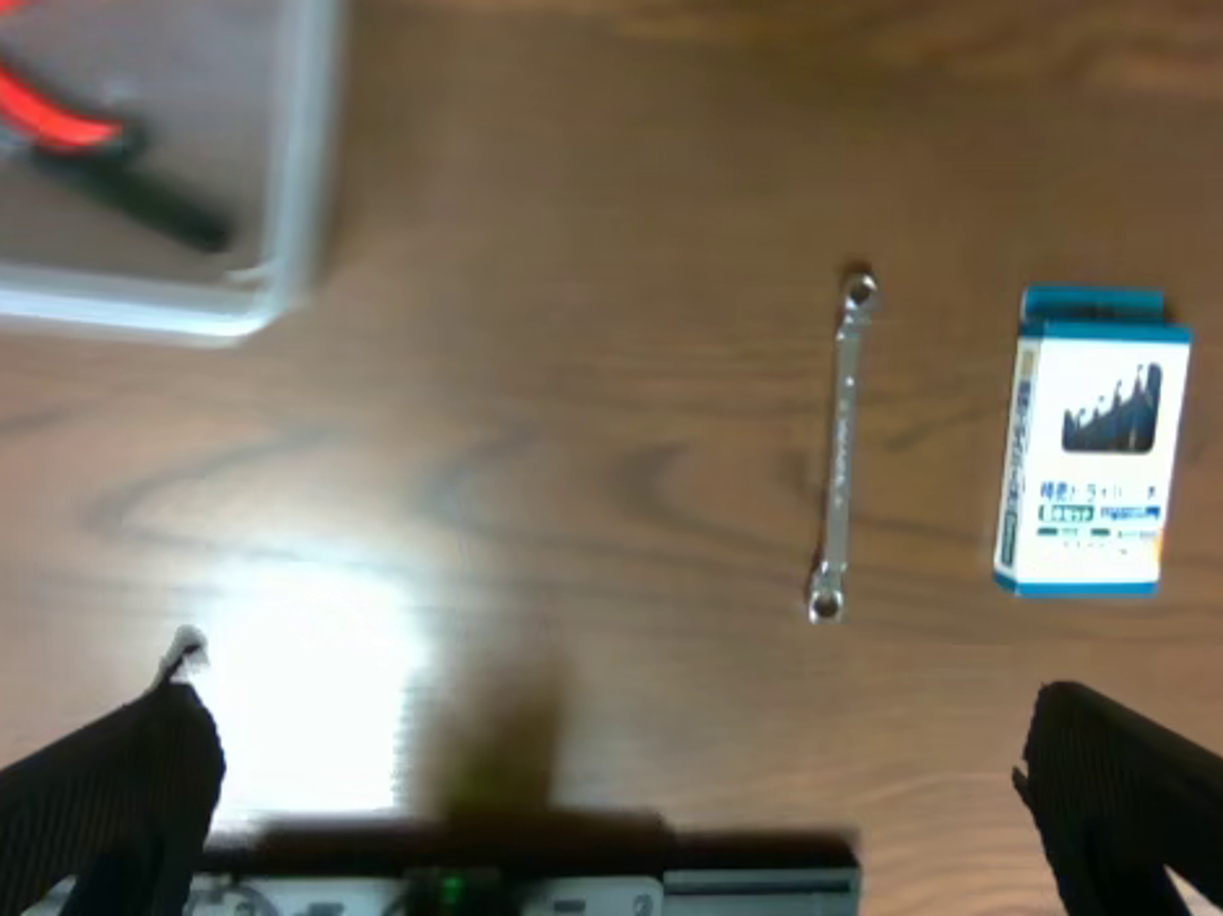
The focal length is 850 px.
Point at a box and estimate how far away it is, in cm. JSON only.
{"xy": [1099, 352], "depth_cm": 39.1}
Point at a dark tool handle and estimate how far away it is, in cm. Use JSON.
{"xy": [139, 196], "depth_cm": 34.8}
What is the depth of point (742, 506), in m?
0.40
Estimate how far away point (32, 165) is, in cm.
34.2
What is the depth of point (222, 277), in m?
0.36
